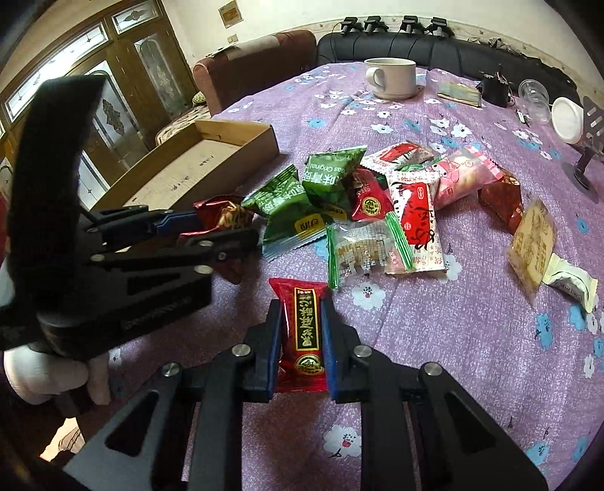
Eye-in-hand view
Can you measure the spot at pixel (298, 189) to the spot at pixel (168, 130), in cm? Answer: 264 centimeters.
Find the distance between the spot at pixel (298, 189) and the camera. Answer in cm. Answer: 15 centimeters.
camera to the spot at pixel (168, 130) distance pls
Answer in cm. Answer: 198 centimeters.
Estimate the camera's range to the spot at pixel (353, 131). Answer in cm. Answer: 24 centimeters.
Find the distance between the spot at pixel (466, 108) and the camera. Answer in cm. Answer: 24 centimeters.
